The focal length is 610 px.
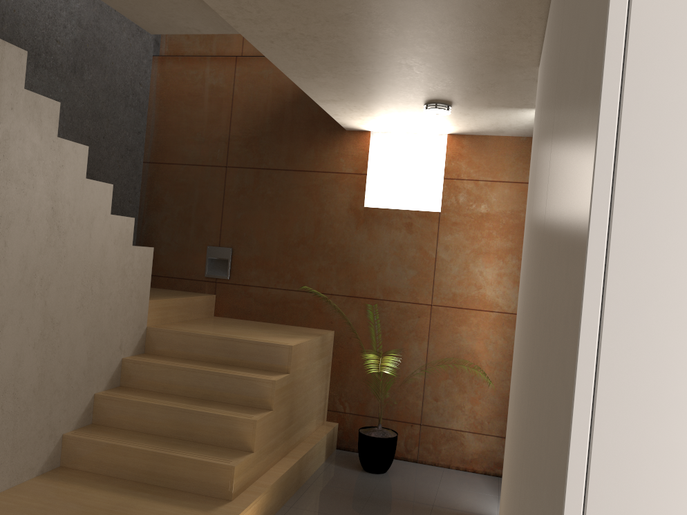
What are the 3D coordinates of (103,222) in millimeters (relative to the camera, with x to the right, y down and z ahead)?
(-1416, -206, 3618)

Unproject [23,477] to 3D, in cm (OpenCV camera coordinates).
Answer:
(-165, 114, 317)

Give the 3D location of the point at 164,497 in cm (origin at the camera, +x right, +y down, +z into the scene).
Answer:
(-92, 123, 314)

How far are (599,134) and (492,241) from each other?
4.00 m

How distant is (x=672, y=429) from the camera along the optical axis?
633 mm

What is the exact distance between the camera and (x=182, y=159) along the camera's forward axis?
17.2ft

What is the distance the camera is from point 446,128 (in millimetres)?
4503

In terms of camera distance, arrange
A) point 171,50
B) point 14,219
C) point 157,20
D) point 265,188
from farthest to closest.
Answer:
point 171,50 > point 265,188 > point 157,20 > point 14,219

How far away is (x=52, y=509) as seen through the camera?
289 centimetres

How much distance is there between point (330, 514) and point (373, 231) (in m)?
2.11

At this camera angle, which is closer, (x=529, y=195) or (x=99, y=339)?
(x=529, y=195)

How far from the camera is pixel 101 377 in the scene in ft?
12.2

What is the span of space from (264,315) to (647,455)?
449cm

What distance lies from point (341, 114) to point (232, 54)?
1.48 meters

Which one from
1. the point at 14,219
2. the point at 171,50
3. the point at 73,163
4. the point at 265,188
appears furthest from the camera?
the point at 171,50

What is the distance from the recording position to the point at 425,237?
15.4 ft

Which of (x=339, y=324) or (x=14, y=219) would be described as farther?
(x=339, y=324)

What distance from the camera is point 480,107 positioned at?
3.83 meters

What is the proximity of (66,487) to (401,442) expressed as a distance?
8.01 ft

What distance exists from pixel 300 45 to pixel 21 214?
1594 mm

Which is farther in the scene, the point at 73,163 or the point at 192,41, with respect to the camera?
the point at 192,41

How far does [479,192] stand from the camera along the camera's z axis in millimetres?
4605

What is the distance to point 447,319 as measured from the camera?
183 inches
